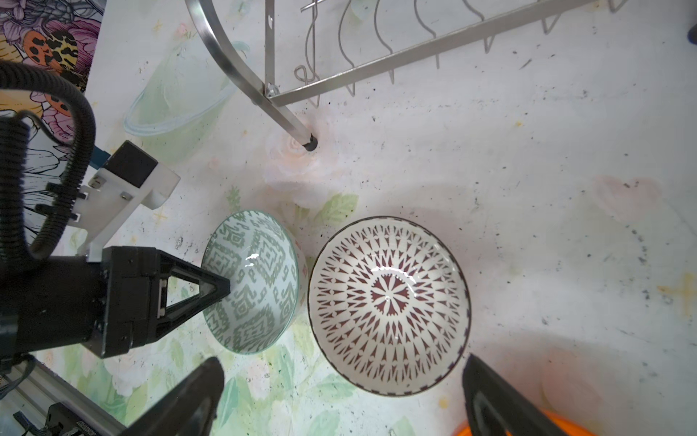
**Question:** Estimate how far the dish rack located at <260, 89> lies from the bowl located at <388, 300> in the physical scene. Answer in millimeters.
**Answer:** It comes to 196 millimeters.

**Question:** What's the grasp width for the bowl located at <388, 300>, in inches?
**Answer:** 4.5 inches wide.

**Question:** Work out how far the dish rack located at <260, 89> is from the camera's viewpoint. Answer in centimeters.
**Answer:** It's 19.4 centimeters away.

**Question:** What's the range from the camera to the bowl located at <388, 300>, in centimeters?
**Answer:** It's 21.6 centimeters away.

